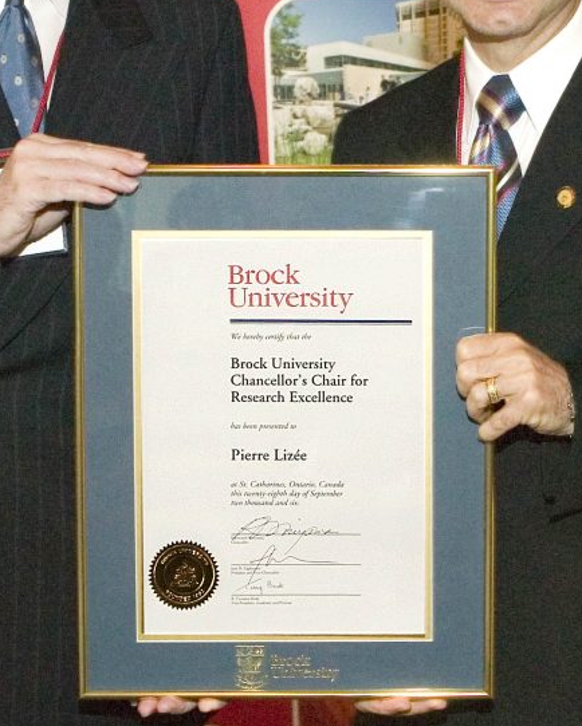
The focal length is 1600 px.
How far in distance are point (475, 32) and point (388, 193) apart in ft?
0.97

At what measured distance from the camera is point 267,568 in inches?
63.7

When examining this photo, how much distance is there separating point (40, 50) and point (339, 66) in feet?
3.59

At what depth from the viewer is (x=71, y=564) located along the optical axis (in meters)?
1.74

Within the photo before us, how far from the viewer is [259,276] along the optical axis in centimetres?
156

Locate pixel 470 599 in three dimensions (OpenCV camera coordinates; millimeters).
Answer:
(178, 235, 1601)

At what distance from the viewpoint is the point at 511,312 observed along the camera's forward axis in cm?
164

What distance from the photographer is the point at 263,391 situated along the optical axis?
159cm

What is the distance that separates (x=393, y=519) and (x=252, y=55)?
140 cm

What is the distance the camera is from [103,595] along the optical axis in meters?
1.62

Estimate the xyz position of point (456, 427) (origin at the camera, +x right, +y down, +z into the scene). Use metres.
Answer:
(0.16, 0.06, 1.57)

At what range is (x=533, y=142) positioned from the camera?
67.0 inches

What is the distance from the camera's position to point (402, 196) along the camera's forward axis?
1528mm

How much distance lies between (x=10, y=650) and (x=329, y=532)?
0.38 metres

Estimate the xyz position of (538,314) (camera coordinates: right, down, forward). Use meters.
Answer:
(0.25, -0.05, 1.62)

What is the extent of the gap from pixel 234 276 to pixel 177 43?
383 mm

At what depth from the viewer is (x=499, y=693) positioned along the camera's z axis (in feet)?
5.47

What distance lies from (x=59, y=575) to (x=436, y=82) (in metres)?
0.73
